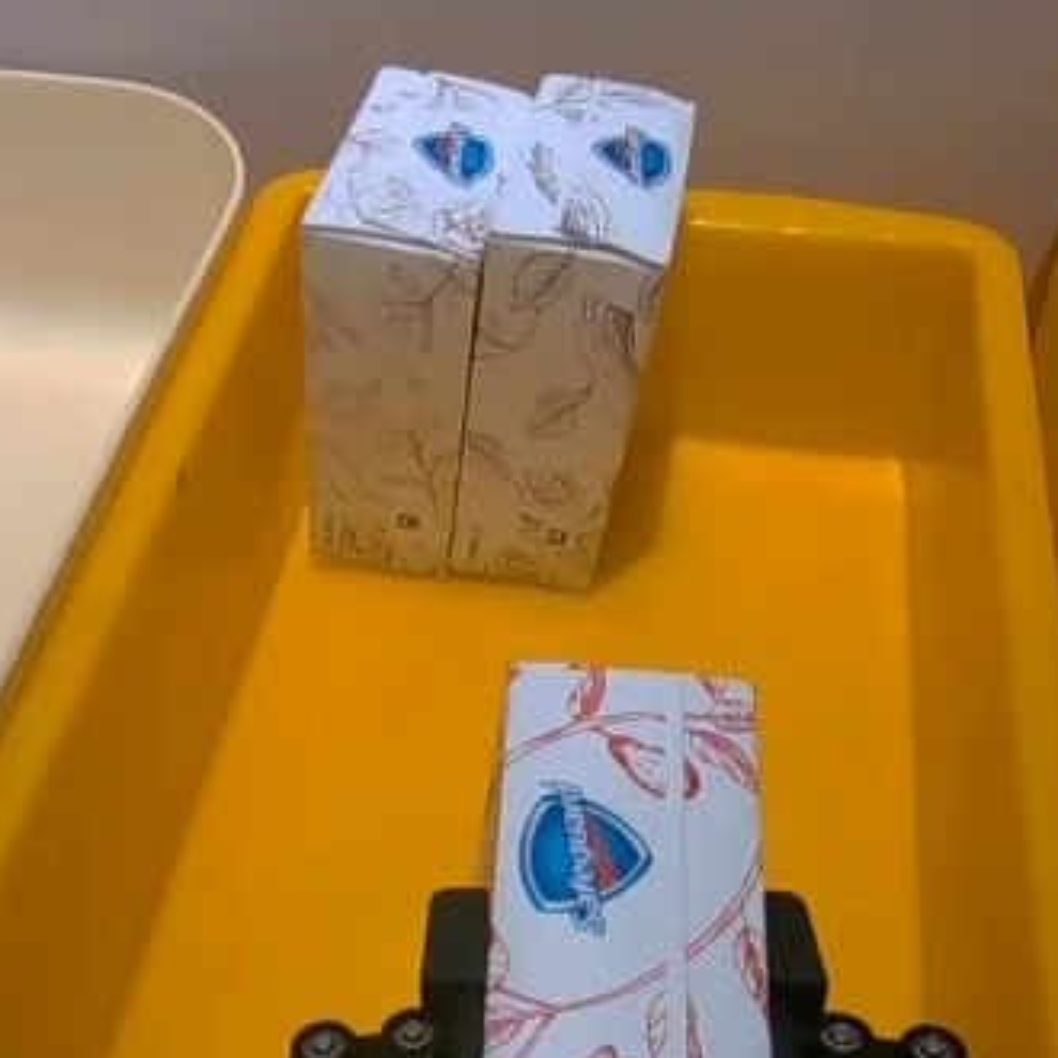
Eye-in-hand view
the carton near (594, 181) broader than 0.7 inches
yep
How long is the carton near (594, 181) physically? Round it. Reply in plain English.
Lengthwise, the carton near (594, 181) comes in at around 4 inches.
